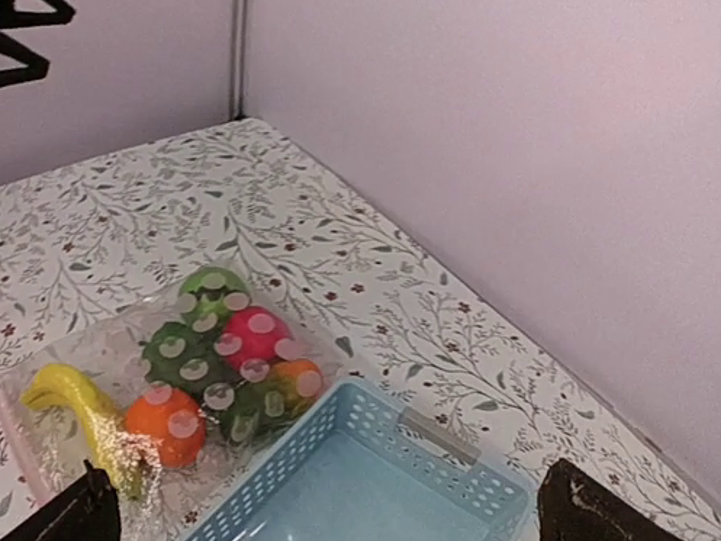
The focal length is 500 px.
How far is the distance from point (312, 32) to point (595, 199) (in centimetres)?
52.8

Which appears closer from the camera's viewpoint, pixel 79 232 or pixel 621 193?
pixel 621 193

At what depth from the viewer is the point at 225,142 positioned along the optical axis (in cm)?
88.4

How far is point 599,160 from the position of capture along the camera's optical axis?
492mm

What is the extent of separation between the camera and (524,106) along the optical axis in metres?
0.537

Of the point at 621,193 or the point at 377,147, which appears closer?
the point at 621,193

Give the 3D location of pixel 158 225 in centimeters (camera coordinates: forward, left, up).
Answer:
(68.2, 29.5, 6.5)

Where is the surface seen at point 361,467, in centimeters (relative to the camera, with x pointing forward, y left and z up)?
(46.6, -0.4, -19.6)

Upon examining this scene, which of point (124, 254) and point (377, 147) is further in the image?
point (377, 147)

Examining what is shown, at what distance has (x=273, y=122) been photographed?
0.945m

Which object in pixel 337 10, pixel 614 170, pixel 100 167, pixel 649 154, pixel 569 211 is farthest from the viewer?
pixel 100 167

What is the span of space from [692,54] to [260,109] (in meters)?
0.802

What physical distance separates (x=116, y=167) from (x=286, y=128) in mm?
329

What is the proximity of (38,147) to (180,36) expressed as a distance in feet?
1.115

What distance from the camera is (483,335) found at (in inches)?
24.62

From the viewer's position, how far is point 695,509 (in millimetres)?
461

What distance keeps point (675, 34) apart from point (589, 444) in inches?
17.80

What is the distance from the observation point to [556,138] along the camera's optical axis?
523mm

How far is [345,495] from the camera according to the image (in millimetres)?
440

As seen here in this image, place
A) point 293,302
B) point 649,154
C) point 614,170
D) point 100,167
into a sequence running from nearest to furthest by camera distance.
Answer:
point 649,154
point 614,170
point 293,302
point 100,167

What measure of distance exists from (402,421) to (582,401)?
0.909 ft

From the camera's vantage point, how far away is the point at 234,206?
74.4cm

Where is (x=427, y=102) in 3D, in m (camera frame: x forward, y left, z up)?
(0.644, -0.093, 0.228)
